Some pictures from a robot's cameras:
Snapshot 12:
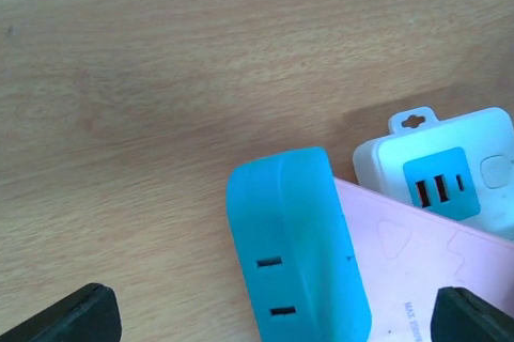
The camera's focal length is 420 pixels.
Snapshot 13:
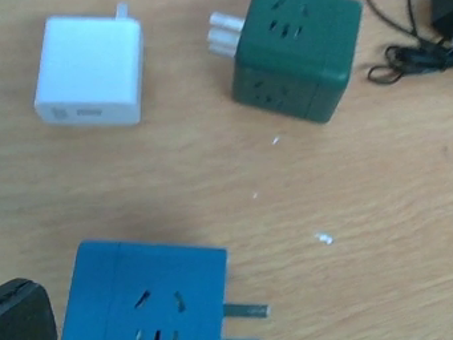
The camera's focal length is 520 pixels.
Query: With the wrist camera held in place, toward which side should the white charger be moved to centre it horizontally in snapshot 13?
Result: Right.
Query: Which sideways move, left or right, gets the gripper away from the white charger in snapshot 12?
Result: Left.
